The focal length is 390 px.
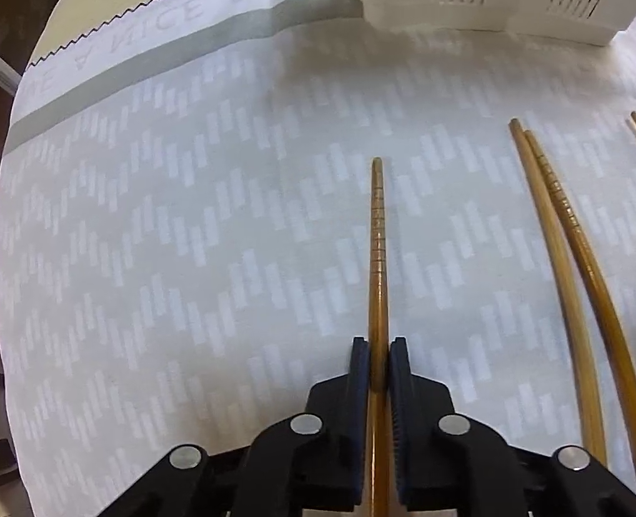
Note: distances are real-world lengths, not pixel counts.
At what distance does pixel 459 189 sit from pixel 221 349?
0.106 m

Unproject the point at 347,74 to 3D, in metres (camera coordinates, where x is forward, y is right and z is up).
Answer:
(0.150, 0.010, 0.078)

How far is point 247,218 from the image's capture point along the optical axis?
14.5 centimetres

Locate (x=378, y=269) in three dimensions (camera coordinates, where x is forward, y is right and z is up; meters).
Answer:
(0.133, 0.021, -0.004)

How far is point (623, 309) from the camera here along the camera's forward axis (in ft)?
0.372

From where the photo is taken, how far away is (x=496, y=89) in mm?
138

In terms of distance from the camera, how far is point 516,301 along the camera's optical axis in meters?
0.122

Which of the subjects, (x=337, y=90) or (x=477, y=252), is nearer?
(x=477, y=252)

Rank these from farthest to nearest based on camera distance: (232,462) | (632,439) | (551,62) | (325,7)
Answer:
(325,7) → (551,62) → (632,439) → (232,462)

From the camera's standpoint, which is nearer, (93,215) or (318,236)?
(318,236)

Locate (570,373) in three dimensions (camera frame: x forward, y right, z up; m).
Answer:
(0.114, 0.091, -0.043)

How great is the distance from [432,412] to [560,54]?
0.555 ft

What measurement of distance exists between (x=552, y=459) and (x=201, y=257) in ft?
0.432

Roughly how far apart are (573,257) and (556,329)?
0.095 ft

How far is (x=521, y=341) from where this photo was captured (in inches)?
4.70

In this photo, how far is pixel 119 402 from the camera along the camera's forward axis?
14.0 centimetres

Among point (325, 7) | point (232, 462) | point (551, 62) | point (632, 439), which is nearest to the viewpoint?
point (232, 462)

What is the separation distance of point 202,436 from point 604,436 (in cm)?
15.5

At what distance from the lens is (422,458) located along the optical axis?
0.069 meters

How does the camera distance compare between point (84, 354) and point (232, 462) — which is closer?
point (232, 462)

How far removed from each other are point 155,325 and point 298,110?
0.103 m

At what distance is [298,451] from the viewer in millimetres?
71

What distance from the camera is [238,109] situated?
0.155m
